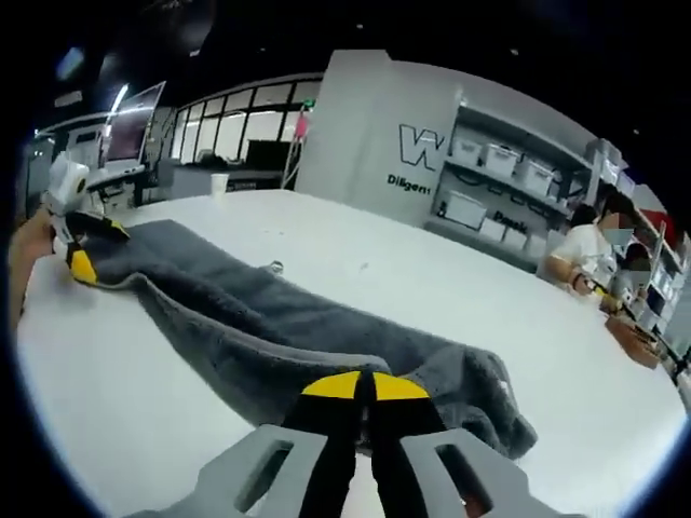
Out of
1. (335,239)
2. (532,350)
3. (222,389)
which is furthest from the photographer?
(335,239)

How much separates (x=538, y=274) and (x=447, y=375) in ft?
4.709

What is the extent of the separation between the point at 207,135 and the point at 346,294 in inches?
228.77

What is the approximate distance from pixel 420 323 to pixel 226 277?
0.273m

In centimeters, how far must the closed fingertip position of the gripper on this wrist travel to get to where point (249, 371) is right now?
9.6

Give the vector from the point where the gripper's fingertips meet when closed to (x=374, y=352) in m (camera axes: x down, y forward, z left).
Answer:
(0.031, 0.096, -0.006)

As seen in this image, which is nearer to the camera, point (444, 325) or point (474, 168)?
point (444, 325)

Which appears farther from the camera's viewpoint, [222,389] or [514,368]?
[514,368]

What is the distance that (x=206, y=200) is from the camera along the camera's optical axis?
634mm

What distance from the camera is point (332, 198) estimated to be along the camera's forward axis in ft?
8.772

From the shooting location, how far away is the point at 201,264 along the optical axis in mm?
284

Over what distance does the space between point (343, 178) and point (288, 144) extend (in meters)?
1.194

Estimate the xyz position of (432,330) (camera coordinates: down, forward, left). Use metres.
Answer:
(0.083, 0.286, -0.100)

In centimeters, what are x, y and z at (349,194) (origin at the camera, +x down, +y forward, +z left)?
(-88.7, 265.1, 9.7)

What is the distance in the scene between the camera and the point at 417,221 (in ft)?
8.301

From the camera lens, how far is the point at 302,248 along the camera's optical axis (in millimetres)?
437

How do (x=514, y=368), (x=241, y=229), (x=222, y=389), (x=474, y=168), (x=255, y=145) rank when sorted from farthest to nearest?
(x=255, y=145), (x=474, y=168), (x=241, y=229), (x=514, y=368), (x=222, y=389)

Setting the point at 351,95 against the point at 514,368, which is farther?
the point at 351,95

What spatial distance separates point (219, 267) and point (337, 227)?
39.6 centimetres

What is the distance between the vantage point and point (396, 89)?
2059 mm

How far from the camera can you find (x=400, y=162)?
239.5cm

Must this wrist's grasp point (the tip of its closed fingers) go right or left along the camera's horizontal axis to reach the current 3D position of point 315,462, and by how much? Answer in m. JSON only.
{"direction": "left", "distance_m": 0.023}

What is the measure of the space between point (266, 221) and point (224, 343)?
1.475 feet

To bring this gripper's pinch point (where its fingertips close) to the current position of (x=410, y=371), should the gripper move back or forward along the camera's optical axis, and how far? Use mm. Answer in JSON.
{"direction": "forward", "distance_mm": 76}

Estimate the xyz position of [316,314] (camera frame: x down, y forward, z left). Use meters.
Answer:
(0.053, 0.257, 0.046)

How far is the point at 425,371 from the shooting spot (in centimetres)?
20.3

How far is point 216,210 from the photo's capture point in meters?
0.547
